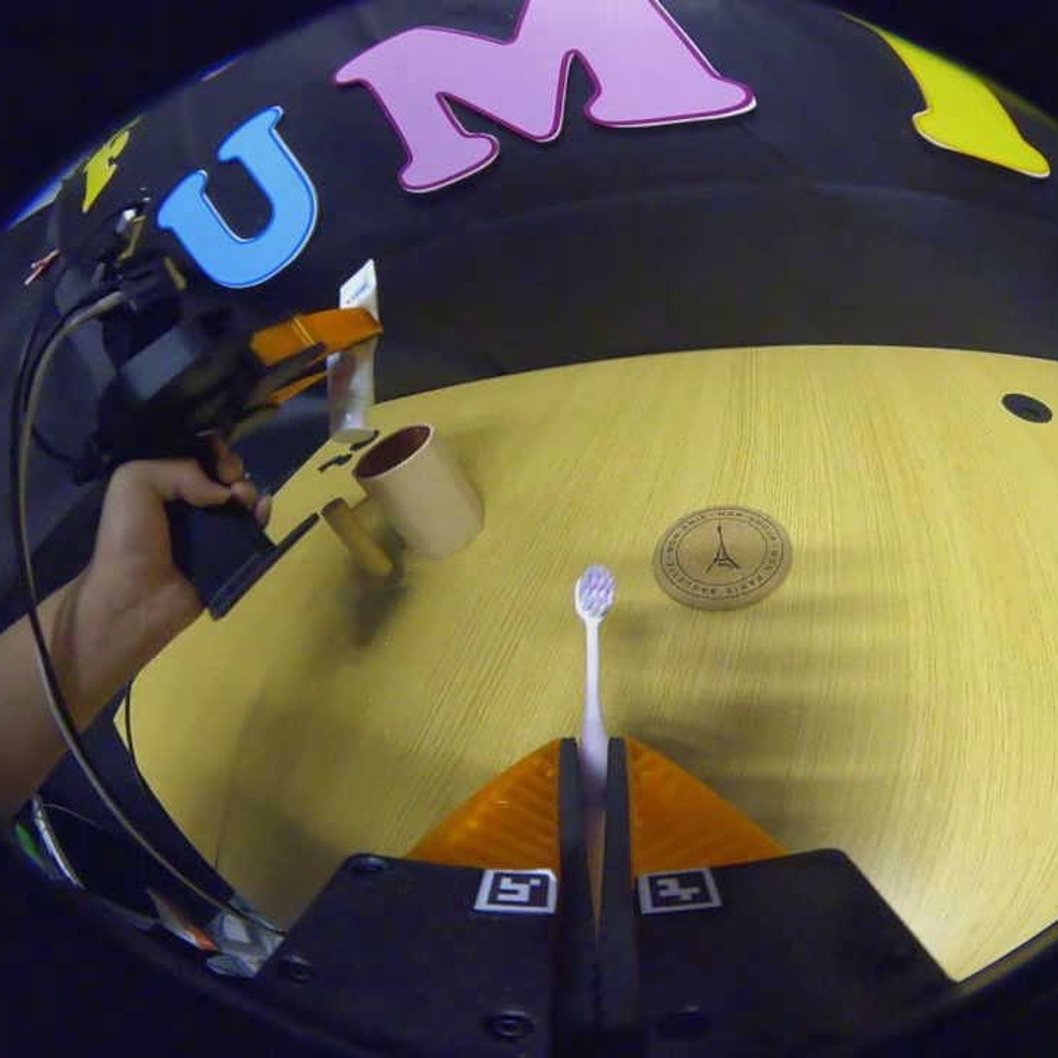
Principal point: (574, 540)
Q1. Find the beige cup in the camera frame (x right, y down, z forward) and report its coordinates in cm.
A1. [-11.9, -5.3, 33.2]

